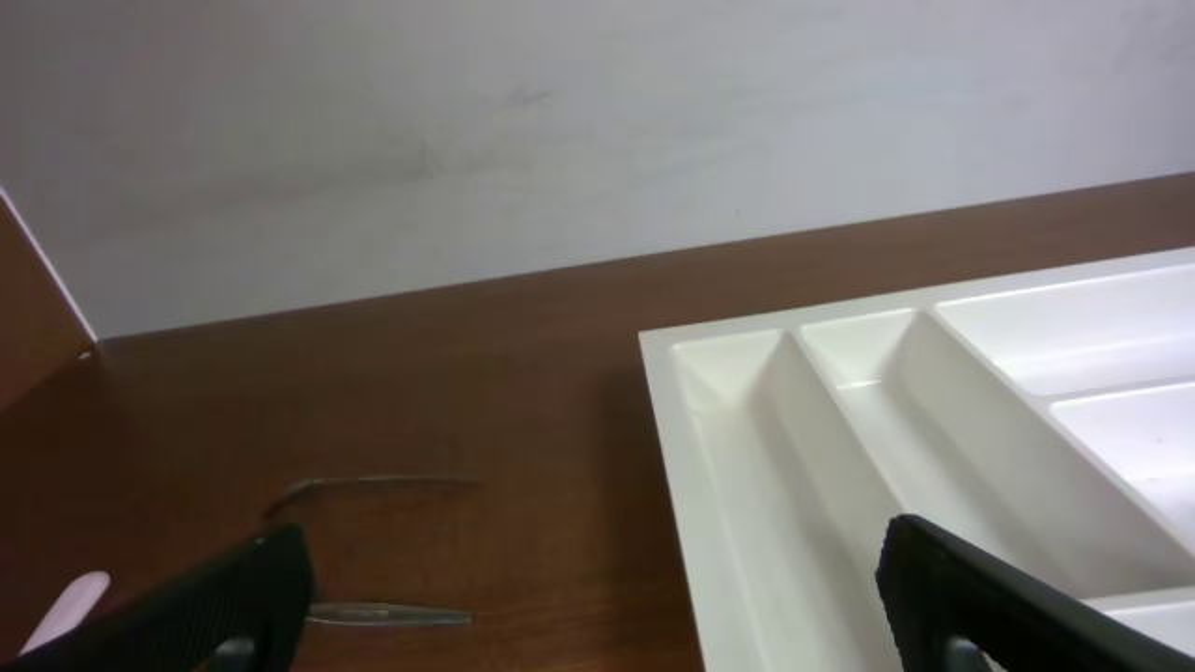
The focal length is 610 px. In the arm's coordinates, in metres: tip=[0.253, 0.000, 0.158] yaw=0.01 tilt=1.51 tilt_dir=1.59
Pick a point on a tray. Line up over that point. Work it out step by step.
Tray: at (977, 404)
Where the gripper would land: below the picture
Gap right in the picture ≈ 0.179 m
Gap up in the picture ≈ 0.190 m
Picture right, in the arm's axes = (cos(yaw), sin(yaw)) = (cos(0.01), sin(0.01)) = (1.000, 0.010)
Picture up, in the arm's axes = (-sin(yaw), cos(yaw)) = (-0.010, 1.000)
Move = gap right × picture right + gap up × picture up = 0.179 × (1.000, 0.010) + 0.190 × (-0.010, 1.000) = (0.177, 0.192) m
New position = tip + move = (0.253, 0.000) + (0.177, 0.192) = (0.430, 0.192) m
Distance to move = √(0.177² + 0.192²) = 0.261 m
Lined up before the move (within 0.02 m)? 0.261 ≥ 0.02, so no
